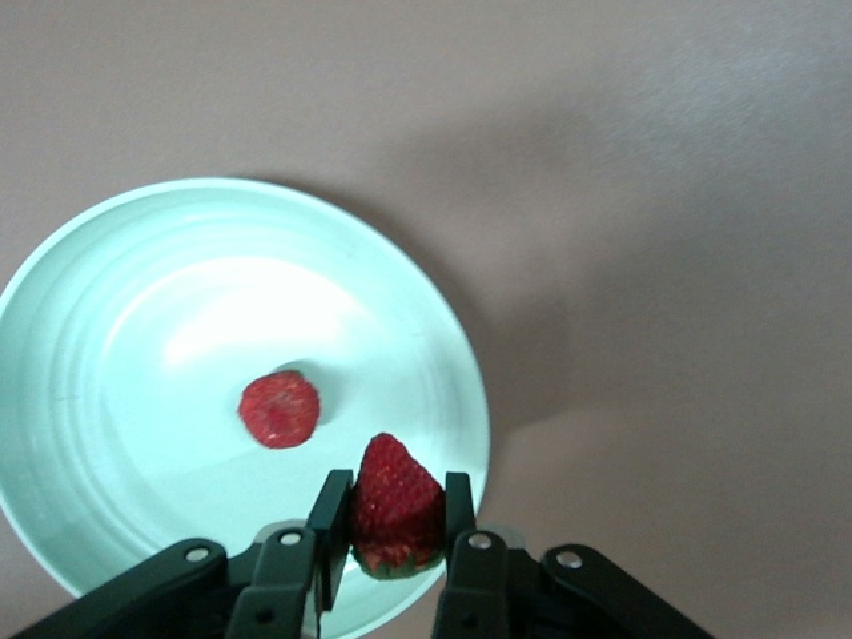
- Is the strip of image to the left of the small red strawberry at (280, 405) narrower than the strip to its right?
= yes
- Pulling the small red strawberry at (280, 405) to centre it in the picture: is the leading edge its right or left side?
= right
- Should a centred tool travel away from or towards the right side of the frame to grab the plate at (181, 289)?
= away from
